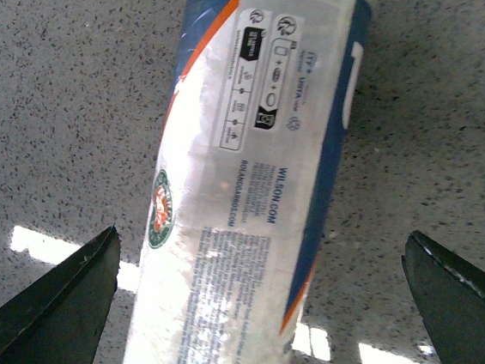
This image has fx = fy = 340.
Tell me the along-axis distance from the gripper's tips to the can near (275, 21). (Unit: m) No need to be exact. Answer in JSON. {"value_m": 0.04}
left/right + up/down from the gripper axis to the can near (275, 21)
(Unit: m) No need to be exact. Answer in JSON. Count right and up as positive. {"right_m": 0.01, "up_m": 0.05}
